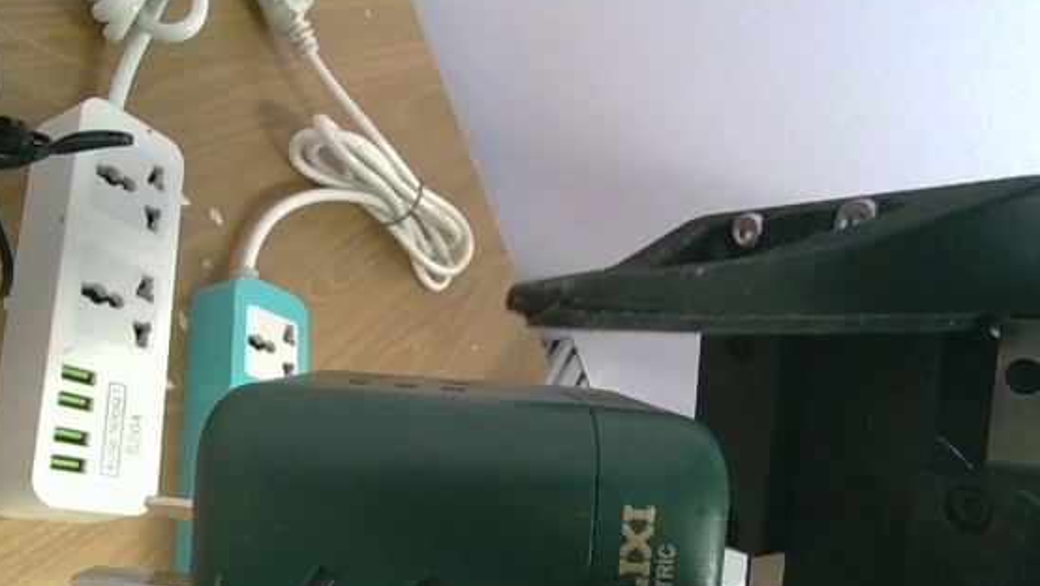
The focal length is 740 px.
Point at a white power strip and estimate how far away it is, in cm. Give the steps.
Pixel: (83, 370)
Edges: (67, 520), (101, 100)
Apparent size = √((101 − 67)² + (520 − 100)²) = 421 px
Actual size ≈ 15.9 cm
Distance from the camera = focal length × actual size / apparent size = 740 × 15.9 / 421 = 27.9 cm
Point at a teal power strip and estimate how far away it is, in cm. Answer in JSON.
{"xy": [248, 327], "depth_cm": 33.0}
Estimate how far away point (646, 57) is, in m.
0.614
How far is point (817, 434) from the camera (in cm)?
14.6
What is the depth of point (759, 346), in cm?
15.4
